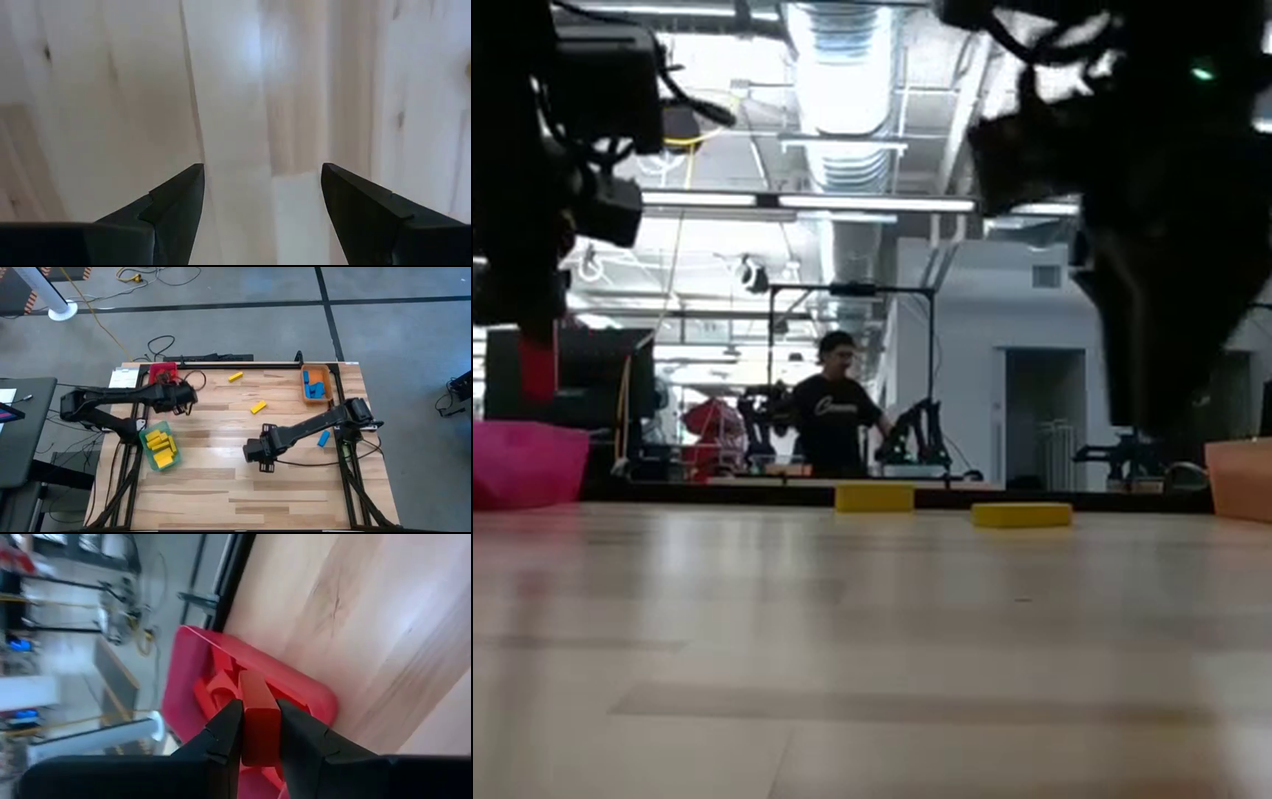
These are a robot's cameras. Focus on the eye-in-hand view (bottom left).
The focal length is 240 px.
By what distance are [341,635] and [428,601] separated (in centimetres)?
6.4

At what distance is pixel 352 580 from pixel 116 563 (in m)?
2.69

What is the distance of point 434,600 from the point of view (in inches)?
6.46

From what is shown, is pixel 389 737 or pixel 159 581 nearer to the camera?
pixel 389 737

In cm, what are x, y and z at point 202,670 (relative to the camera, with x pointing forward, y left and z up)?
(32.0, 4.7, -0.2)

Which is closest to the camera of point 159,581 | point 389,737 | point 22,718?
point 389,737

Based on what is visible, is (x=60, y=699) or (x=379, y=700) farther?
(x=60, y=699)

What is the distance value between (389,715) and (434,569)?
11.0 cm

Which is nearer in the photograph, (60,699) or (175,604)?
(175,604)

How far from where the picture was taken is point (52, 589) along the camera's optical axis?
8.671ft

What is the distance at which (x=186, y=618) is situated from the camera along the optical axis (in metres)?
1.84

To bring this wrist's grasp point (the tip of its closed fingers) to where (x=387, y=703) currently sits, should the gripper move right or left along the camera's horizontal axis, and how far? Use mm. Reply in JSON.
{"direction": "right", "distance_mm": 109}

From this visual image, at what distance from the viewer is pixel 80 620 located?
2938 mm

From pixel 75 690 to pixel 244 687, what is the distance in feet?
16.39

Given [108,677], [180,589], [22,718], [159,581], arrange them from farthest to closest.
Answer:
[22,718] → [108,677] → [159,581] → [180,589]

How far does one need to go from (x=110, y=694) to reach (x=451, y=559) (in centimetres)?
353.9

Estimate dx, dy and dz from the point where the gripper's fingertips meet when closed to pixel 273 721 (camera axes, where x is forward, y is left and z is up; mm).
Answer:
(-21, -3, -1)

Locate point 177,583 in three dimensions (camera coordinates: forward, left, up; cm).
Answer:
(189.4, 47.7, 68.0)

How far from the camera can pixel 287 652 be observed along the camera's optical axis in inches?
9.84

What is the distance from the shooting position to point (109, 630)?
265.8 cm

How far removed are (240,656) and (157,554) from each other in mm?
2204

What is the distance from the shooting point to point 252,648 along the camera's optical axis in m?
0.27

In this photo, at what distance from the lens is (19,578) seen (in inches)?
85.55

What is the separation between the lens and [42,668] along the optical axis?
3.70 meters

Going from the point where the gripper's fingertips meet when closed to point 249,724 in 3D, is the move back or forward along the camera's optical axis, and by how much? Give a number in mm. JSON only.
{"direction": "back", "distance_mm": 23}

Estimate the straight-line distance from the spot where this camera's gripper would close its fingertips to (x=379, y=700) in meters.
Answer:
0.13

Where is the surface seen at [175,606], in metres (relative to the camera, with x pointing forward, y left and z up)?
(1.933, 0.504, 0.507)
